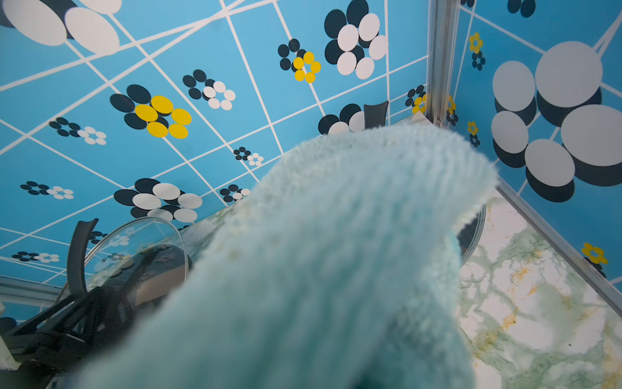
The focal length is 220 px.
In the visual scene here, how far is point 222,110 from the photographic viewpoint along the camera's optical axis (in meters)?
0.444

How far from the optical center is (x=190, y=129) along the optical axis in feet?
1.489

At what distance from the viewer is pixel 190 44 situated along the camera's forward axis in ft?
1.172

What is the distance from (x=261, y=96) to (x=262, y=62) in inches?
2.43

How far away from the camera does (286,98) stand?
466 mm

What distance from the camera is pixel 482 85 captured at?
0.416m

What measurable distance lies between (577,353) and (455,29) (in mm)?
514

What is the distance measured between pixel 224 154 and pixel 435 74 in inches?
20.35

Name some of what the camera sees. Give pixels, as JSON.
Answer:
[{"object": "cloth", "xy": [336, 252]}, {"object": "pot lid", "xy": [144, 242]}]

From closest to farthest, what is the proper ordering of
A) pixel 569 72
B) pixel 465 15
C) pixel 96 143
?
pixel 569 72
pixel 465 15
pixel 96 143

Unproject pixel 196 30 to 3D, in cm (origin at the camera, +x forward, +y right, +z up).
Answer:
(34.7, -20.3, 23.9)

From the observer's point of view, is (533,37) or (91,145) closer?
(533,37)

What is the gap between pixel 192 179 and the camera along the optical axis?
0.539 metres

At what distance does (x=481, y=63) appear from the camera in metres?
0.399

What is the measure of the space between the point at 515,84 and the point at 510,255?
26.0 cm

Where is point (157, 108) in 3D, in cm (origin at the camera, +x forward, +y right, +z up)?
(41.0, -31.4, 14.4)

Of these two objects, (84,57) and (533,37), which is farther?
(84,57)

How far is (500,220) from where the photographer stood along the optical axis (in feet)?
1.260
